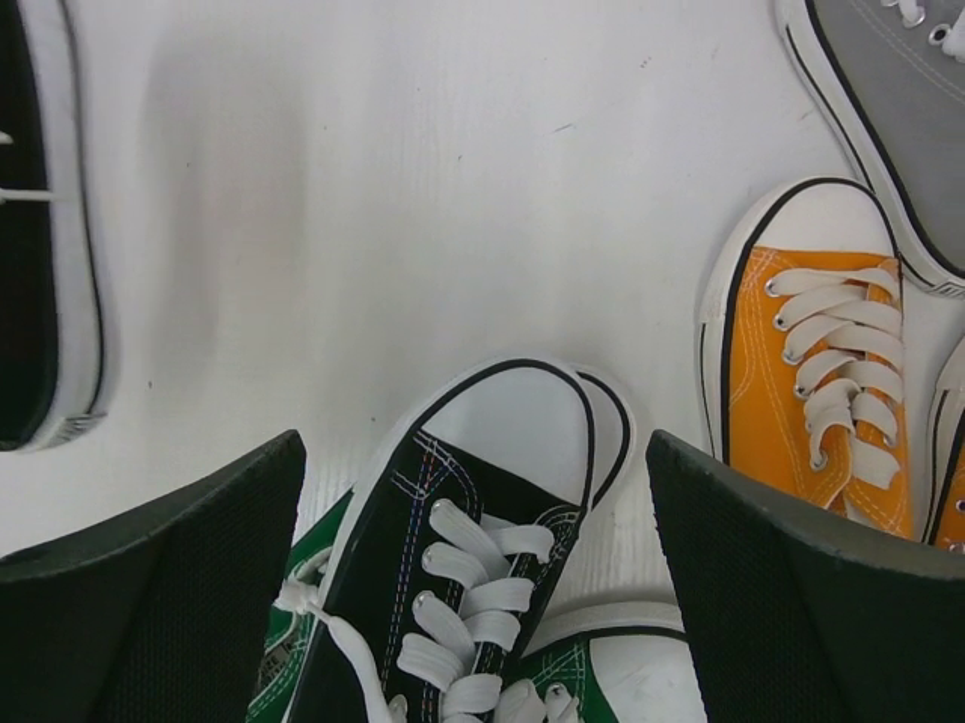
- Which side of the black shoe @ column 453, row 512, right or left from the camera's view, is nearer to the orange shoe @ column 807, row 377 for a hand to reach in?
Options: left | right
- right
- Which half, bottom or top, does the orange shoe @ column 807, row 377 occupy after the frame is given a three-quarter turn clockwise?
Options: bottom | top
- top
